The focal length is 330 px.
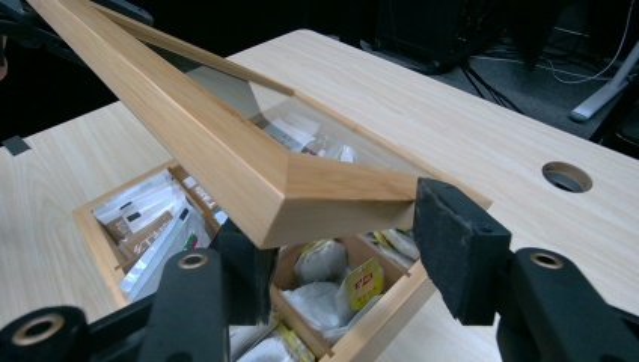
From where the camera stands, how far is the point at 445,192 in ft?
0.29

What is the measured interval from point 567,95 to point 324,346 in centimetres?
191.2

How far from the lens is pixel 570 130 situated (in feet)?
4.60

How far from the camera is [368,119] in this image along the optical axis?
0.46m

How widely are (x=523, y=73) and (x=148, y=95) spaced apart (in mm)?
2085

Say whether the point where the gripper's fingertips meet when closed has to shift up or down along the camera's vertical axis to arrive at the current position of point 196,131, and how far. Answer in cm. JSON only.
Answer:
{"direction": "up", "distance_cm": 1.8}

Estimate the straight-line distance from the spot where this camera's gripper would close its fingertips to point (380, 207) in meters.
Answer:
0.03

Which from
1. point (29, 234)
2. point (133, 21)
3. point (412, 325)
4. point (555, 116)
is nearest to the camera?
point (133, 21)

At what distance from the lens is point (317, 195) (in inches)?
2.68

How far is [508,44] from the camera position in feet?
6.34

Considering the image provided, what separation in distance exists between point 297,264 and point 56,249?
0.26 metres

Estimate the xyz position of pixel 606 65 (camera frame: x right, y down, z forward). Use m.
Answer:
(1.494, -0.597, 1.689)

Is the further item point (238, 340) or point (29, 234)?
point (29, 234)

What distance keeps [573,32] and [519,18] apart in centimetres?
38.4

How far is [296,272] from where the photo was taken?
0.25m

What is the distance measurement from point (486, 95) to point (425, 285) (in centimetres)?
163.7

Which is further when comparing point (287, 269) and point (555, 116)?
point (555, 116)

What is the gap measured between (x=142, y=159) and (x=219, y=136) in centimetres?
40.0

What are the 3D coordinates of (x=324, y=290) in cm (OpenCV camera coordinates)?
(0.4, 8.1, 24.0)

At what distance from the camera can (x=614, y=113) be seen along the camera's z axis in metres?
0.81

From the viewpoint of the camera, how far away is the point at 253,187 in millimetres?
64

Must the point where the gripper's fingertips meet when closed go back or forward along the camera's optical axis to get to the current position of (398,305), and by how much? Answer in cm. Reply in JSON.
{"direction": "forward", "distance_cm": 8.6}

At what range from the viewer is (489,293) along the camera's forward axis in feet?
0.23

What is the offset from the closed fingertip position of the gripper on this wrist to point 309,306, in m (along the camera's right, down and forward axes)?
(-0.015, 0.076, 0.102)

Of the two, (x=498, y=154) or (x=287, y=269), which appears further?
(x=498, y=154)

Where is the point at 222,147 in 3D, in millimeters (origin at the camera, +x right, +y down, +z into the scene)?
(-20, -7, 69)

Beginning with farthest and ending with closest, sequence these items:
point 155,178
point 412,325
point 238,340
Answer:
point 155,178 > point 412,325 > point 238,340
